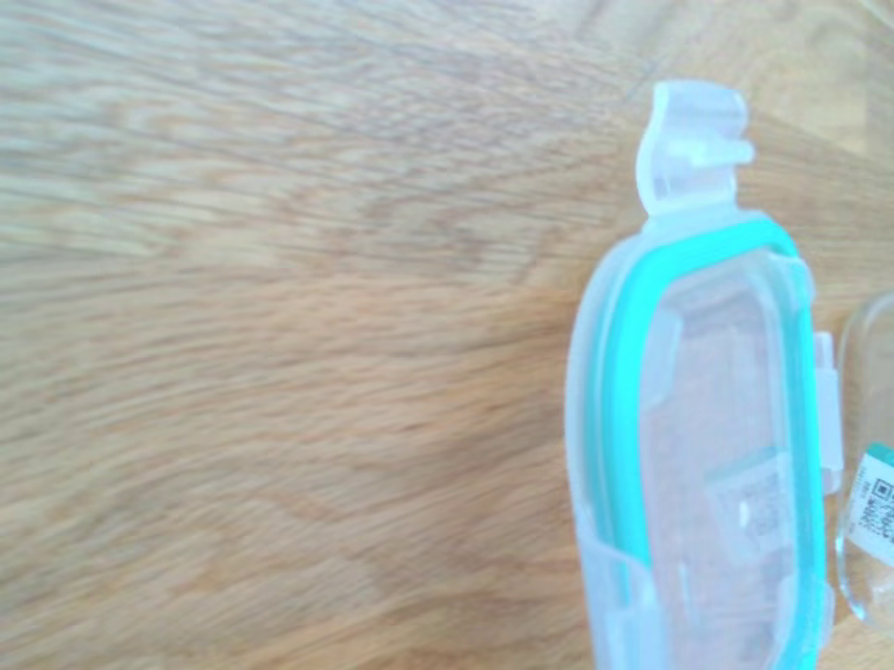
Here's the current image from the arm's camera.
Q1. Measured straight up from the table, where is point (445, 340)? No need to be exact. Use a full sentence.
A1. Measured up from the table, point (445, 340) is at 0 centimetres.

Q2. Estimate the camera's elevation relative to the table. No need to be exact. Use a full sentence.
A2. The lens's height over the table is 10 centimetres.

